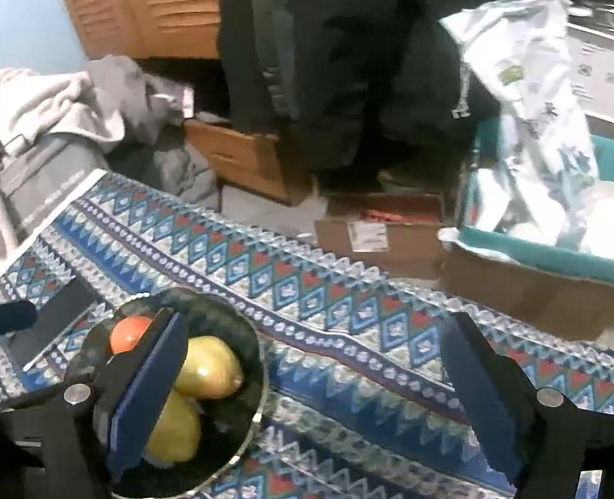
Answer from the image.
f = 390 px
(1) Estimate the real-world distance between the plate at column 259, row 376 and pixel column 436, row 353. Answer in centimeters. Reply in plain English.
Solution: The actual distance between the plate at column 259, row 376 and pixel column 436, row 353 is close to 17.1cm.
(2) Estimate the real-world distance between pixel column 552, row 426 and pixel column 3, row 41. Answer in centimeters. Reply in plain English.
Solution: The actual distance between pixel column 552, row 426 and pixel column 3, row 41 is close to 136.0cm.
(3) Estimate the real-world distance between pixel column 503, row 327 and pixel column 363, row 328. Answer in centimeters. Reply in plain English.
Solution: The actual distance between pixel column 503, row 327 and pixel column 363, row 328 is close to 14.2cm.
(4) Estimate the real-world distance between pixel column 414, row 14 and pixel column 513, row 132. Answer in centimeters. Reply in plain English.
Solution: The actual distance between pixel column 414, row 14 and pixel column 513, row 132 is close to 22.2cm.
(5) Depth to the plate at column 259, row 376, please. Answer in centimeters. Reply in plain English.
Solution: The camera sees the plate at column 259, row 376 at a depth of 34.2cm.
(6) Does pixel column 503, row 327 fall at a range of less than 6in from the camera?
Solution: no
